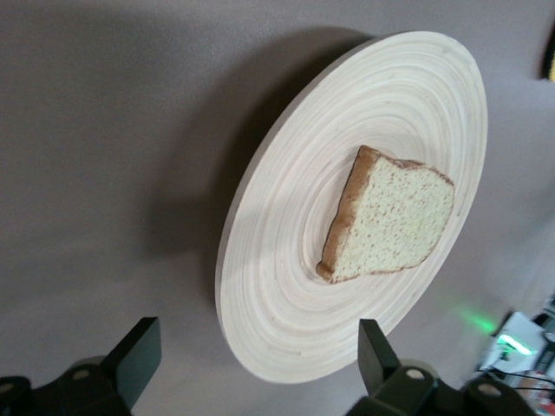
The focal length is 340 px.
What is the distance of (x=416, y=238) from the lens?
334 millimetres

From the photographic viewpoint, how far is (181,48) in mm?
174

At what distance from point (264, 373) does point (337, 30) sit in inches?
10.34

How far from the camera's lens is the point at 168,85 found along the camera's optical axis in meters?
0.18

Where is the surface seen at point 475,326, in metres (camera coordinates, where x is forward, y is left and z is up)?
(0.840, -0.493, -0.289)

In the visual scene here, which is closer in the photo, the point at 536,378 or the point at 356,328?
the point at 356,328

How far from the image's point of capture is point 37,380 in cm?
19.6

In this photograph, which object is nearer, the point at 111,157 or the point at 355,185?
the point at 111,157

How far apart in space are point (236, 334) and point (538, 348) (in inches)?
45.16

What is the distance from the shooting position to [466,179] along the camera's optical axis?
350mm

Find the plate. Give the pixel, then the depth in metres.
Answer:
(286, 285), 0.274 metres

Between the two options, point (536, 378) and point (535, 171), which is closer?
point (535, 171)

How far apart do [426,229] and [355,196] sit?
113 millimetres

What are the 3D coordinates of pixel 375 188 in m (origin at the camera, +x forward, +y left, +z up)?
(0.272, -0.077, 0.019)

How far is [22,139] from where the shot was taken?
14.9cm

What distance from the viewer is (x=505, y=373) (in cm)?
106.5

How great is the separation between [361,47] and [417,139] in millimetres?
137

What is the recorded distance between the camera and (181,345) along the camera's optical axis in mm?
257
